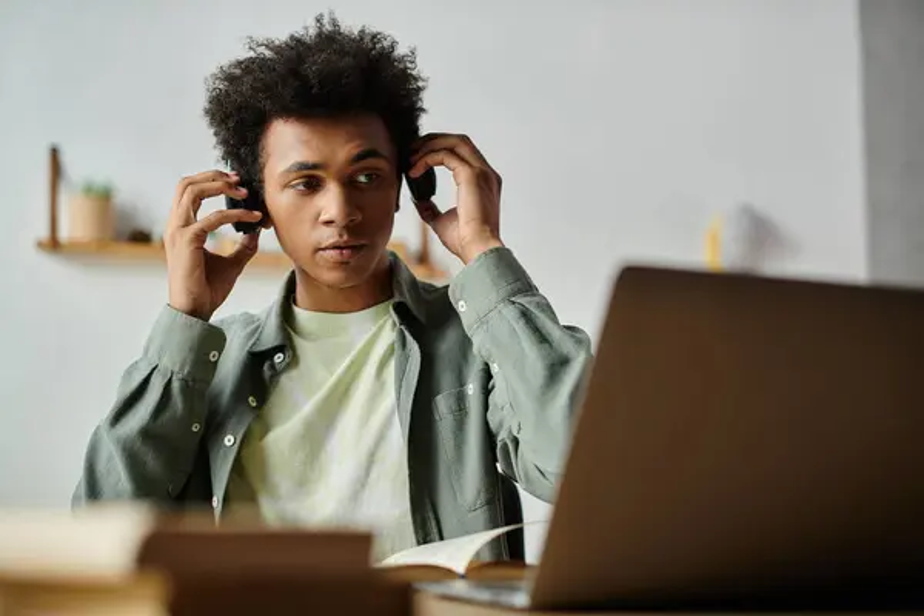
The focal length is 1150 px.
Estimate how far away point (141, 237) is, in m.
3.055
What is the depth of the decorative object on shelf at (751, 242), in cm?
338.1
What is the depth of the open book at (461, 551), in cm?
64.4
